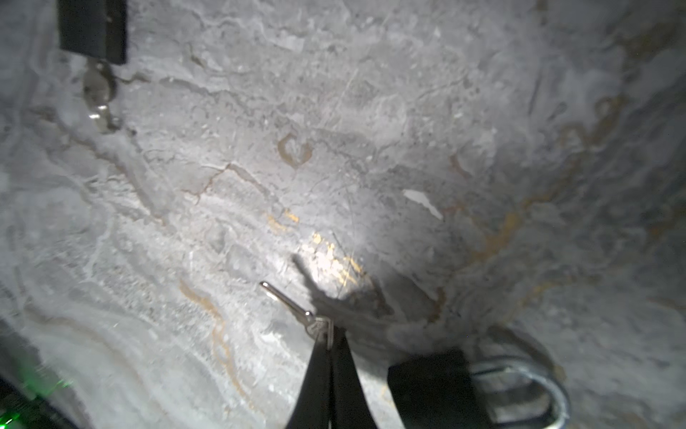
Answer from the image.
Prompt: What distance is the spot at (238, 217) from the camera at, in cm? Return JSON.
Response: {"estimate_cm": 10.8}

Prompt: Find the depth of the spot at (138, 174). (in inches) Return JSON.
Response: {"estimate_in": 4.9}

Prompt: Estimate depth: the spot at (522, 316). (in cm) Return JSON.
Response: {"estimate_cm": 7.7}

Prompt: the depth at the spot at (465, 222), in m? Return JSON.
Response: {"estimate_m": 0.078}

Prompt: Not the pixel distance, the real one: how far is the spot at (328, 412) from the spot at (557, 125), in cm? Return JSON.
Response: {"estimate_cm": 9.5}

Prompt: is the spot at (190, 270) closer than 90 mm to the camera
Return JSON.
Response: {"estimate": false}

